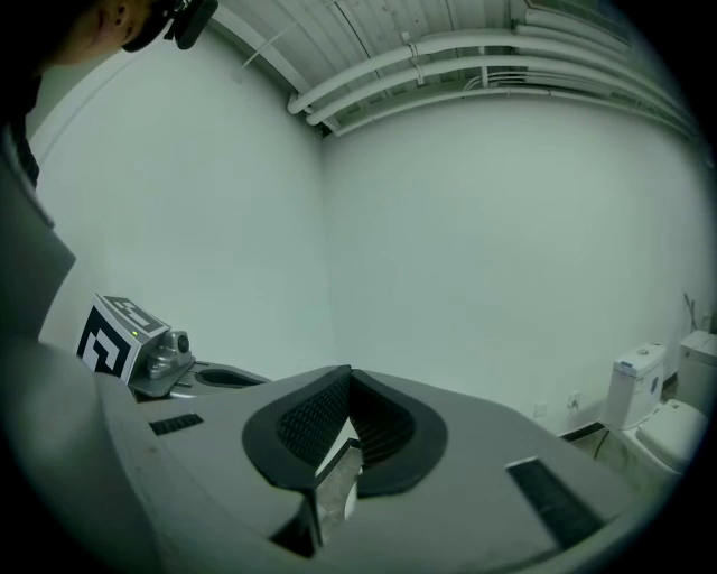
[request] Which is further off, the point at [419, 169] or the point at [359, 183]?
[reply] point at [359, 183]
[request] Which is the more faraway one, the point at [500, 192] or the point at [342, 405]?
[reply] point at [500, 192]
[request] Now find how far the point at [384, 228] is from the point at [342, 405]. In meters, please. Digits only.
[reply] 1.000
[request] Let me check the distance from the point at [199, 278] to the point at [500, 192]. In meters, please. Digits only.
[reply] 1.448
